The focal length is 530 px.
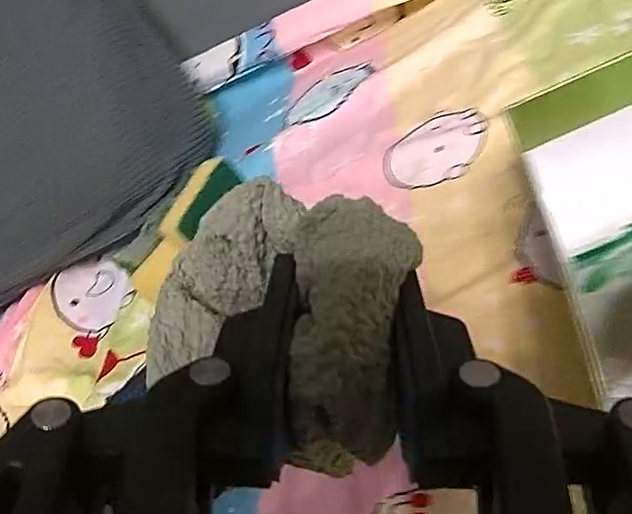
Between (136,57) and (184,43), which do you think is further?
(184,43)

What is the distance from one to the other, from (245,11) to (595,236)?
476mm

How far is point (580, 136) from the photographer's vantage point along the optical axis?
245 millimetres

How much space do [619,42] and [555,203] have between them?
14.9cm

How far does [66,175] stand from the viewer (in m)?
0.473

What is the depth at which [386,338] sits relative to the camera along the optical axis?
100 millimetres

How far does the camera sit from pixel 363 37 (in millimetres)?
549

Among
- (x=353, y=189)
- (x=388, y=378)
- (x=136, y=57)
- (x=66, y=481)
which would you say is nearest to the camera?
(x=66, y=481)

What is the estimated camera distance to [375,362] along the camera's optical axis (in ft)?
0.321

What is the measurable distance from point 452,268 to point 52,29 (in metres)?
0.439

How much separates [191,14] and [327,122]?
255 mm

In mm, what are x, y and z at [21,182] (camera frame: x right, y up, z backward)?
(-304, 62, -478)

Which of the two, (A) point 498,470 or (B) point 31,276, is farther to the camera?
(B) point 31,276

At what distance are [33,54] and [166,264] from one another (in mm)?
284

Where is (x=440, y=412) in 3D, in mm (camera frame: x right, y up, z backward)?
(18, -25, -77)

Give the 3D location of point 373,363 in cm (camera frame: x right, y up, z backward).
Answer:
(1.0, -2.0, -9.8)

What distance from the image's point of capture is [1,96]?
0.463m

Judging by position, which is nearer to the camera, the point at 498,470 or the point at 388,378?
the point at 498,470

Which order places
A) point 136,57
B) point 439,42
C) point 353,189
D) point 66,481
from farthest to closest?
point 136,57 > point 439,42 > point 353,189 > point 66,481

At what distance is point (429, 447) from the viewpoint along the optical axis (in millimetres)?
72

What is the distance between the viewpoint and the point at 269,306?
10.0cm

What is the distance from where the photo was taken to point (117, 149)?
0.475 m

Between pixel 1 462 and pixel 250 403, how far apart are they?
0.129 feet
